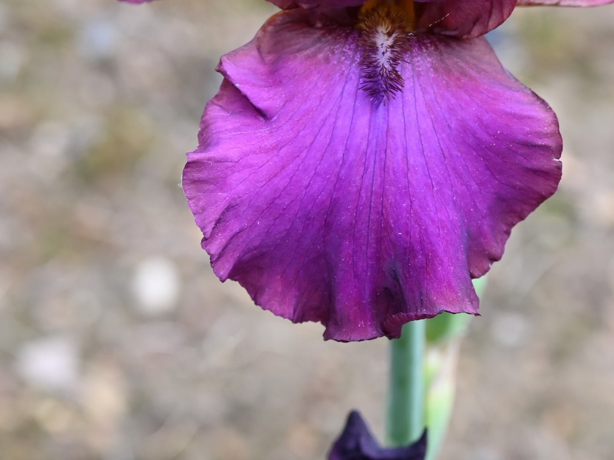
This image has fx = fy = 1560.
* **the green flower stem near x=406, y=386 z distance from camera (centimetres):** 33.9
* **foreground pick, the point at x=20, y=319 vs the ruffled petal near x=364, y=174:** ruffled petal near x=364, y=174
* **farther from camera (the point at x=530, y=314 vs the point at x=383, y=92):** point at x=530, y=314
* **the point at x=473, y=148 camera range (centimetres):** 28.8
